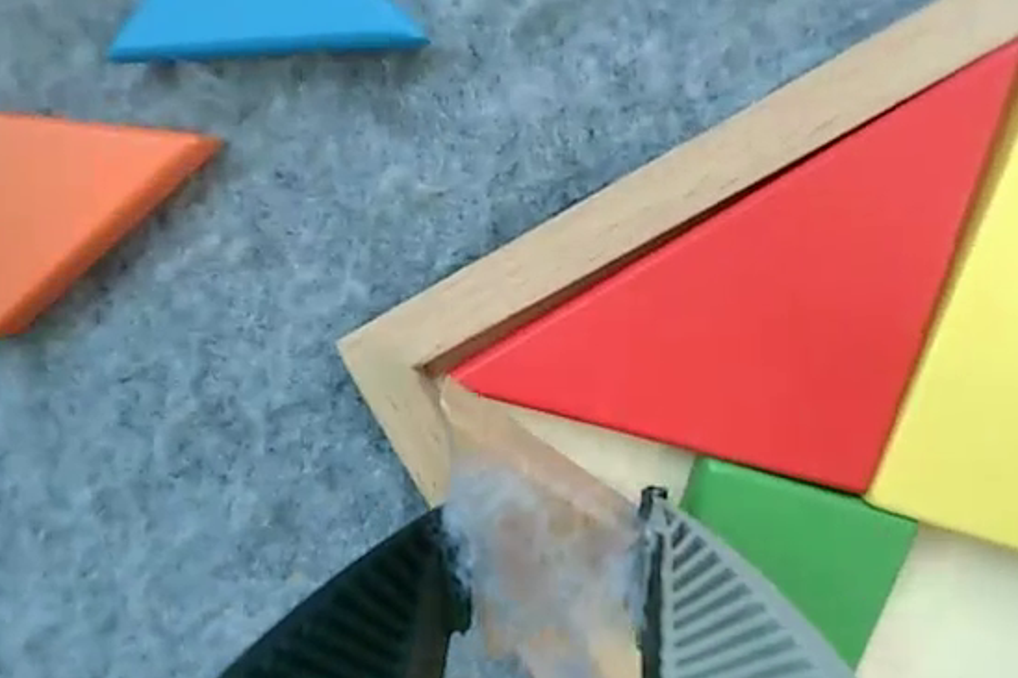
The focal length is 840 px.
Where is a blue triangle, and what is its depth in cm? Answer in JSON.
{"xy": [264, 0], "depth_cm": 11.8}
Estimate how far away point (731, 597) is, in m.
0.103
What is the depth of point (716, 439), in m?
0.128
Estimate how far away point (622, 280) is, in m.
0.124
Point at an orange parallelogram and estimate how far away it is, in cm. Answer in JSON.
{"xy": [49, 208], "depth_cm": 12.6}
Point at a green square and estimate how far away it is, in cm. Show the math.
Location: (809, 549)
Endpoints: (680, 502), (888, 596)
Size in pixels = √((888 - 680)² + (596 - 502)²) = 228 px
Real size ≈ 3.5 cm
Depth = focal length · real size / size in pixels = 840 · 3.5 / 228 = 12.9 cm
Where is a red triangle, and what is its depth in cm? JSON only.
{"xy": [781, 319], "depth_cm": 12.4}
